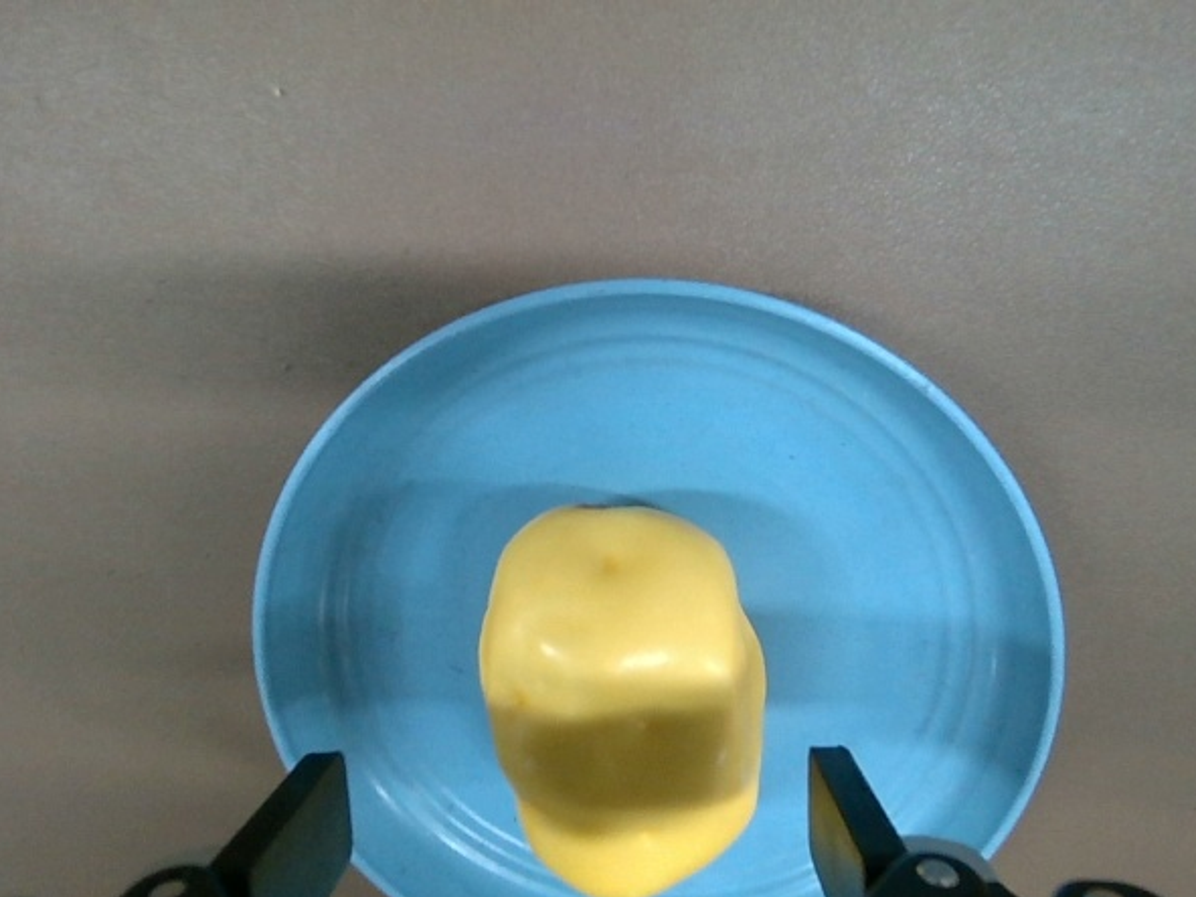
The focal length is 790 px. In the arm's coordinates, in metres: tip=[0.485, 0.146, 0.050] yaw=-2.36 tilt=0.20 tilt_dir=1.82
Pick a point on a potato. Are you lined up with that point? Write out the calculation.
Potato: pixel (622, 697)
Spot straight below the gripper: (585, 756)
Gap right in the image: about 0.008 m
Gap up in the image: about 0.013 m
Image right, in the arm's axes = (cos(yaw), sin(yaw)) = (cos(-2.36), sin(-2.36)) = (-0.710, -0.704)
Image up, in the arm's axes = (-sin(yaw), cos(yaw)) = (0.704, -0.710)
Move = gap right * image right + gap up * image up = 0.008 * (-0.710, -0.704) + 0.013 * (0.704, -0.710) = (0.003, -0.015) m
New position = tip + move = (0.485, 0.146) + (0.003, -0.015) = (0.488, 0.131) m
Distance to move = sqrt(0.003^2 + (-0.015)^2) = 0.015 m
Lined up (within 0.02 m)? 0.015 < 0.02, so yes
